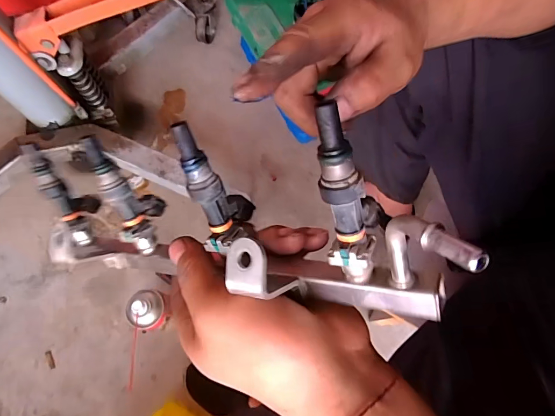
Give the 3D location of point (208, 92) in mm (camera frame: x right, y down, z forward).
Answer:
(-183, -309, 986)

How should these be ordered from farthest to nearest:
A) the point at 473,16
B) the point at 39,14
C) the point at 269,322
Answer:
1. the point at 39,14
2. the point at 473,16
3. the point at 269,322

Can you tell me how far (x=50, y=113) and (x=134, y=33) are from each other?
0.871ft

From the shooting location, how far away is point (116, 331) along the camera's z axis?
0.705 meters

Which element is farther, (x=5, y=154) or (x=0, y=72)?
(x=5, y=154)

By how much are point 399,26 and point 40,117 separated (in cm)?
75.2

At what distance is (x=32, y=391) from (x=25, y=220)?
343 mm

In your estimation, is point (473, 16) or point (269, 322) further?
point (473, 16)

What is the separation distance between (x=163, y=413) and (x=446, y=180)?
567 mm

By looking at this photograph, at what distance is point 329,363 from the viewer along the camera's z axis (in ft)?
0.558

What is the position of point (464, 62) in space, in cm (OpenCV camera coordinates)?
(18.6, -14.5, 36.8)

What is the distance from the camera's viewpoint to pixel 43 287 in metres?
0.775

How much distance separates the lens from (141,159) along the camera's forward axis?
0.721m

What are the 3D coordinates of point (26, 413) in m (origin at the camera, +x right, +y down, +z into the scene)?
(-0.475, 0.388, 0.699)

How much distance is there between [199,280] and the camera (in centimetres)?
19.3

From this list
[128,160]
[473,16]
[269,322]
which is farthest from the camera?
[128,160]

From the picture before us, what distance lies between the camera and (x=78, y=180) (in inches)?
33.95

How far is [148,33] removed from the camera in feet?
2.805

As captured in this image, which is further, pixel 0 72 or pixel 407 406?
pixel 0 72

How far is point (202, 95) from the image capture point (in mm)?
977

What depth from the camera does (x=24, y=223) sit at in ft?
2.611

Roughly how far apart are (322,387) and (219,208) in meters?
0.100

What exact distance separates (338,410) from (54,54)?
72.2 centimetres
